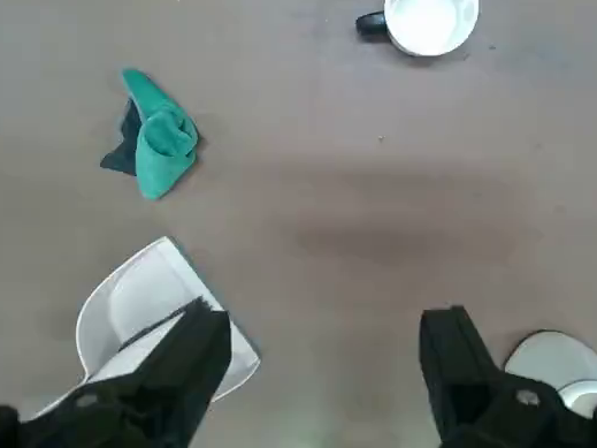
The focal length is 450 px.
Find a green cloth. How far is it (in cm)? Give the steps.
Pixel: (167, 134)
Edge pixels: (139, 134), (194, 127)
Size in the image = √((194 - 139)² + (134 - 127)²) = 55 px
Physical size ≈ 6.5 cm
Distance = focal length · physical size / size in the image = 450 · 6.5 / 55 = 53.2 cm
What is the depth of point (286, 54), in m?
0.54
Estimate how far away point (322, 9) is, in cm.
53.1
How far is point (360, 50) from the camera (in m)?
0.54
